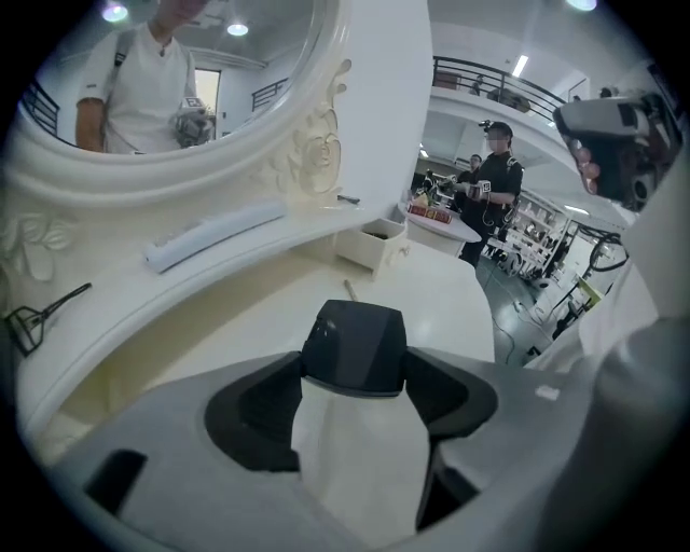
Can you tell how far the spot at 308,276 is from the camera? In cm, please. about 26.8 cm
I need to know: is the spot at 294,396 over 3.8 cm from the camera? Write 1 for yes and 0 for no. 1
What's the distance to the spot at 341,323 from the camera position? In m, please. about 0.097 m
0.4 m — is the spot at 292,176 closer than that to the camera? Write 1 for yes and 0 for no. 1
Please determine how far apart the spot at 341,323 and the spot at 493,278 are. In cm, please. about 310.4 cm
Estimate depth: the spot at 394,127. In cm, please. about 61.0 cm
